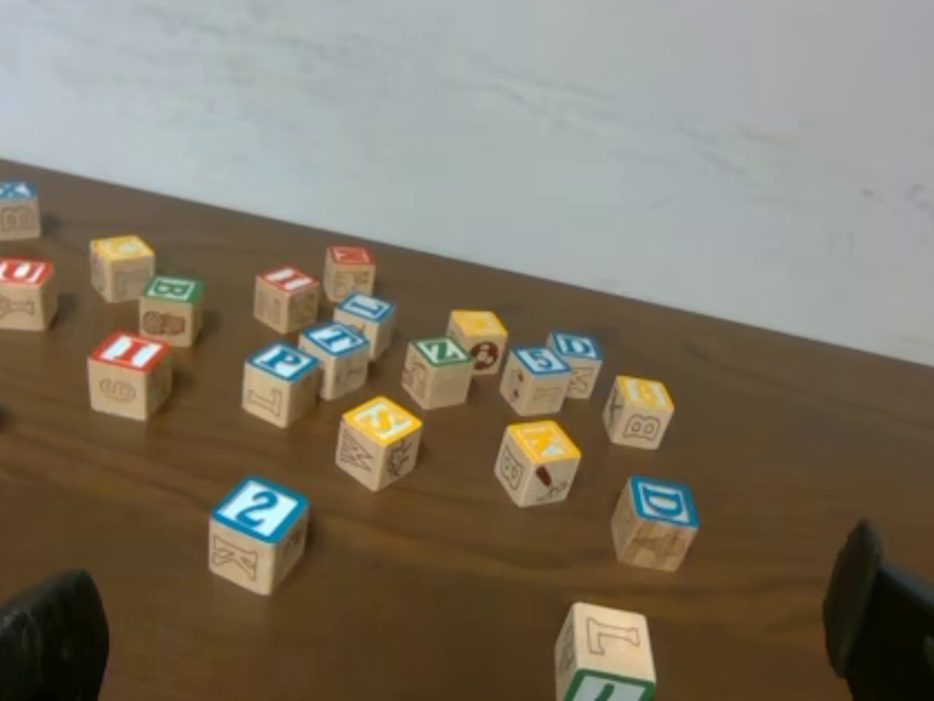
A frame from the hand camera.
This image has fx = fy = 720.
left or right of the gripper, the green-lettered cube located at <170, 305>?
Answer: Left
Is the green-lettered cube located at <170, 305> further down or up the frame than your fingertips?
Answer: Up
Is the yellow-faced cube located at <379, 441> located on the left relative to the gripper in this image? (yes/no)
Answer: Yes
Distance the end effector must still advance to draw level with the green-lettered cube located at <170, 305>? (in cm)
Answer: 31.7 centimetres
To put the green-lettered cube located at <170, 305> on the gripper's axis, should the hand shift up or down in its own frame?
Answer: Down
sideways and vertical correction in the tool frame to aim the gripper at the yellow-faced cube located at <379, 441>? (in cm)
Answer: Left 3.9 centimetres, then down 10.3 centimetres
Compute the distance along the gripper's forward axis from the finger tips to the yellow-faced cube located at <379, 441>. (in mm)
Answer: 226 millimetres
